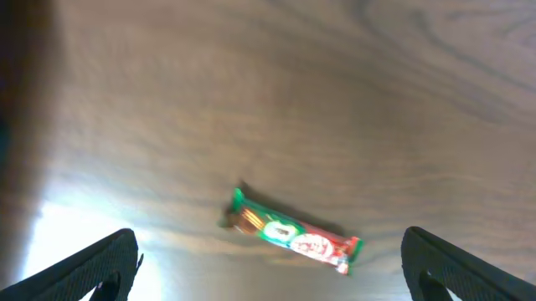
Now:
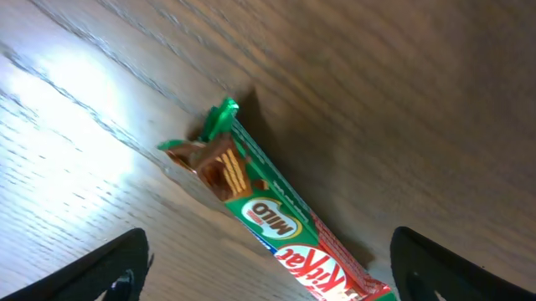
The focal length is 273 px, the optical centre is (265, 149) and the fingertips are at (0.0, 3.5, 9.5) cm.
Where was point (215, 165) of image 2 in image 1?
[244, 219]
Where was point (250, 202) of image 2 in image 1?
[266, 227]
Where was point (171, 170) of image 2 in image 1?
[223, 236]
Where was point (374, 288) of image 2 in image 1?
[347, 240]
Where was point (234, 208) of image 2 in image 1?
[261, 236]
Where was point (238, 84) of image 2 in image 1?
[234, 181]
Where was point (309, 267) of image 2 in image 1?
[309, 245]
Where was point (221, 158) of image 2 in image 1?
[245, 215]
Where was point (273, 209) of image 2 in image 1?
[278, 226]
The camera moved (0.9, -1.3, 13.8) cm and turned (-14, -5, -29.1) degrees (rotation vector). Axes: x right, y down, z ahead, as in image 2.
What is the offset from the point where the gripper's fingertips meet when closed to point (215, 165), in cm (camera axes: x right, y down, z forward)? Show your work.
Same point in image 1: (244, 219)
Lens distortion: small
With the camera's turn undone = (244, 219) rotated by (14, 5, 29.1) degrees = (253, 141)
Disparity in x = 253 - 215 = 38 px
Pixels from centre = 253 - 265 = -12 px
Depth = (focal length * move right - pixels from centre * move ahead) / disparity = (273 * 0.9 - (-12) * 13.8) / 38 = (245.7 - (-165.6)) / 38 = 411.3 / 38 = 10.8 cm
Right of the camera = (x - centre x) * depth / focal length = (215 - 265) * 10.8 / 273 = -2.0 cm
Down from the camera = (y - centre y) * depth / focal length = (165 - 149) * 10.8 / 273 = 0.6 cm
Offset = (right, down, depth) - fingertips = (-2.0, 0.6, 10.8) - (0.0, 3.5, 9.5) = (-2.0, -2.9, 1.3) cm
Would closing now pinch that exact spot? no
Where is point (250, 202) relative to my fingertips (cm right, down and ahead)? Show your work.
Same point in image 1: (266, 227)
Lens distortion: small
With the camera's turn undone = (266, 227) rotated by (14, 5, 29.1) degrees = (268, 158)
Disparity in y = 158 - 202 = -44 px
Pixels from centre = 158 - 149 = 9 px
Depth = (focal length * move down - pixels from centre * move ahead) / disparity = (273 * (-1.3) - 9 * 13.8) / (-44) = (-354.9 - 124.2) / (-44) = -479.1 / (-44) = 10.9 cm
Right of the camera = (x - centre x) * depth / focal length = (250 - 265) * 10.9 / 273 = -0.6 cm
Down from the camera = (y - centre y) * depth / focal length = (202 - 149) * 10.9 / 273 = 2.1 cm
Offset = (right, down, depth) - fingertips = (-0.6, 2.1, 10.9) - (0.0, 3.5, 9.5) = (-0.6, -1.4, 1.4) cm
Would closing now pinch that exact spot? no
